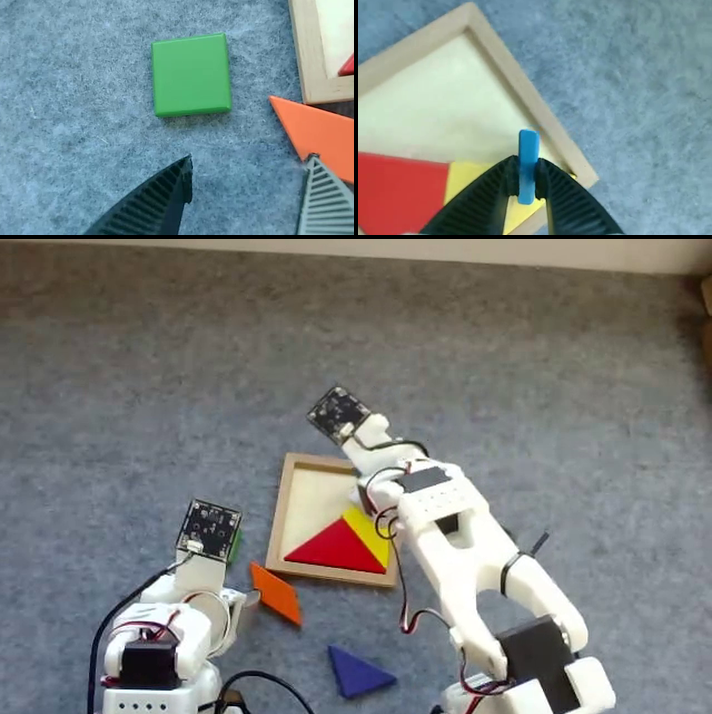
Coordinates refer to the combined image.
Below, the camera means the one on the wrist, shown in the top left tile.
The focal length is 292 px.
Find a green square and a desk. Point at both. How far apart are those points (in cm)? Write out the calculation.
Green square: at (190, 74), depth ≈ 12.9 cm
Desk: at (74, 128), depth ≈ 14.4 cm
Difference in the image plane ≈ 6.3 cm
Depth difference = 14.4 - 12.9 = 1.5 cm
Total distance = √(difference in the image plane² + depth difference²) = √(6.3² + 1.5²) = 6.5 cm
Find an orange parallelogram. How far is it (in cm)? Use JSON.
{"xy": [347, 147], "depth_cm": 11.7}
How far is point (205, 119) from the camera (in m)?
0.135
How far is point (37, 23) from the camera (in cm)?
15.2
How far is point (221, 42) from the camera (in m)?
0.128
